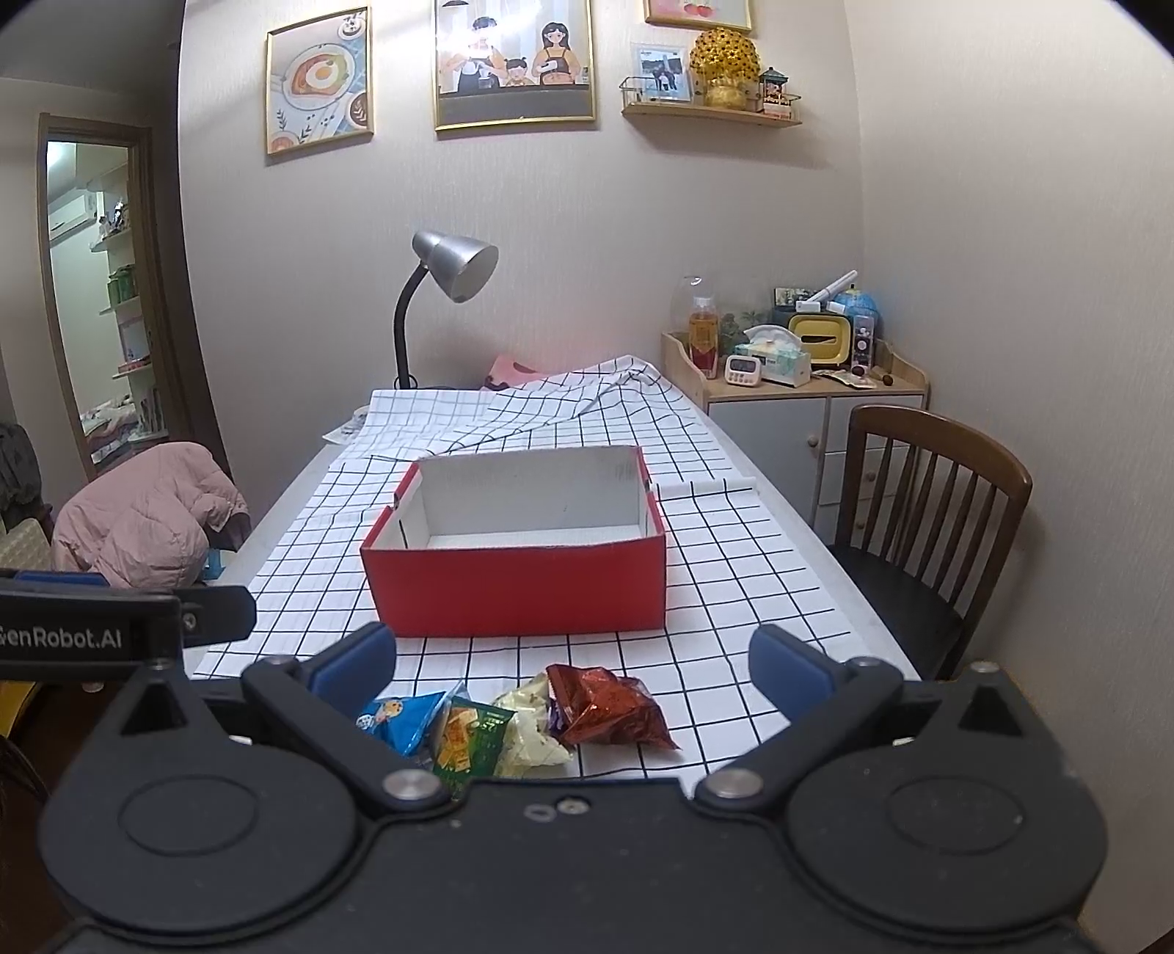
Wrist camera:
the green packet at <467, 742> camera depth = 35.9 cm
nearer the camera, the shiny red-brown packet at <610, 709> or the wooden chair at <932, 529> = the shiny red-brown packet
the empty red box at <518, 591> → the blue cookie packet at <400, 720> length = 16.6 cm
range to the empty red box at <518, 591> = 49.0 cm
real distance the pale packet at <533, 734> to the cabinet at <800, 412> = 97.5 cm
